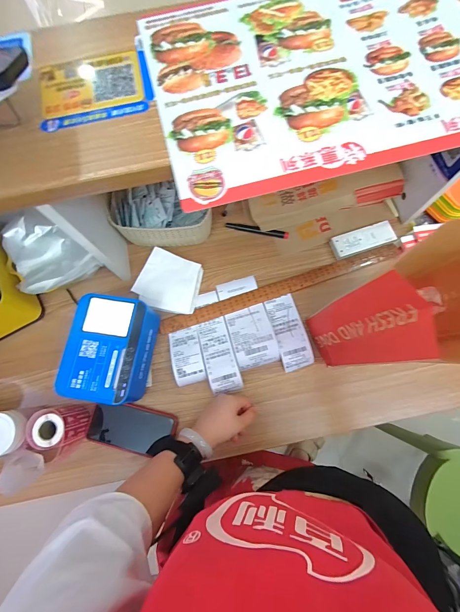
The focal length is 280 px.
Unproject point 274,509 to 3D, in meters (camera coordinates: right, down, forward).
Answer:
(0.043, 0.198, 0.275)

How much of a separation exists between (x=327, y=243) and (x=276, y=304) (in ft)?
0.540

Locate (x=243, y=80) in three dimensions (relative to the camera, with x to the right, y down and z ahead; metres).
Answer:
(0.015, -0.255, 0.320)

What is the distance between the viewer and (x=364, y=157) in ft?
0.970

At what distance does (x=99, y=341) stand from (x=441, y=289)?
1.729 ft

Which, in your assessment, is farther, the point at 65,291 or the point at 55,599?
the point at 65,291

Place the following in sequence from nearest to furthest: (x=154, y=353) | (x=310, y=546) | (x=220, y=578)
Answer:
(x=220, y=578), (x=310, y=546), (x=154, y=353)

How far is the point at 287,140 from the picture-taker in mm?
301

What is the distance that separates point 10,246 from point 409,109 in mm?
683

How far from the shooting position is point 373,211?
1.976 ft

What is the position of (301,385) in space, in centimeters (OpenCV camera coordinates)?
(13.6, 15.1, 53.9)

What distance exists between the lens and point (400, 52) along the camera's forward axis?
0.323 meters

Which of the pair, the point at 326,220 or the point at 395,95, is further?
the point at 326,220

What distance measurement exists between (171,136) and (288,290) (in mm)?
347

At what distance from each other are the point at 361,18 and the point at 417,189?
12.63 inches

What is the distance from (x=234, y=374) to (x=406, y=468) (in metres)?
0.947

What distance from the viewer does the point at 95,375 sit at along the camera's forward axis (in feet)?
1.523

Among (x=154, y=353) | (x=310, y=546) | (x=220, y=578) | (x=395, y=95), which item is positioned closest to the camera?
(x=220, y=578)

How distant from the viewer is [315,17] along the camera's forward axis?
33.8 centimetres

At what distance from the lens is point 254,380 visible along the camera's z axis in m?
0.532

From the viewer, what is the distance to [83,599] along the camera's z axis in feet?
0.690

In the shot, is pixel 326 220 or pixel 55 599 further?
pixel 326 220

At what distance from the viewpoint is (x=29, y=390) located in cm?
62.4
